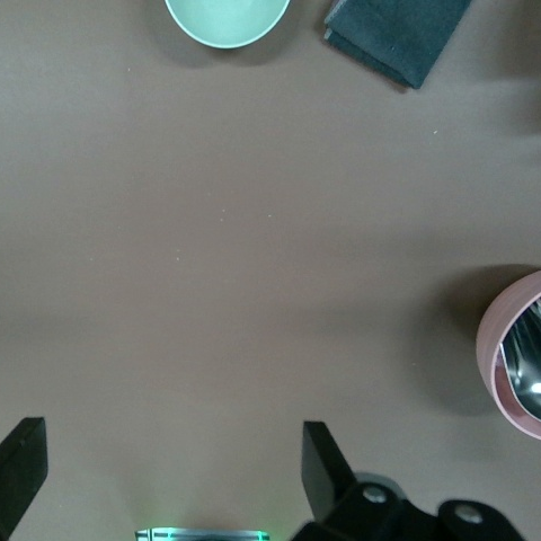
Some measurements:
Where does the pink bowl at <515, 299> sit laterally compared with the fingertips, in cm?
From here, 32.4cm right.

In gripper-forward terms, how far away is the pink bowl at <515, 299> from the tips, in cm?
27.0cm or so.

